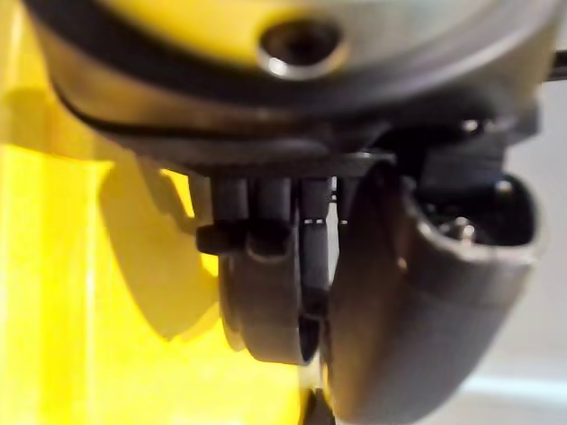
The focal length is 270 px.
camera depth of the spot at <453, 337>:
4.8 cm
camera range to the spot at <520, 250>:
3.9 cm
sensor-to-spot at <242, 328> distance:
13.2 cm
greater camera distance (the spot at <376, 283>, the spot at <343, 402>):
The spot at <343, 402>
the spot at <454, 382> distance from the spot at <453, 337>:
1.5 cm
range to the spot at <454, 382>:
5.4 cm
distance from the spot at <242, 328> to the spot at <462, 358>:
10.3 cm
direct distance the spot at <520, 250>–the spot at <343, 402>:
6.5 cm
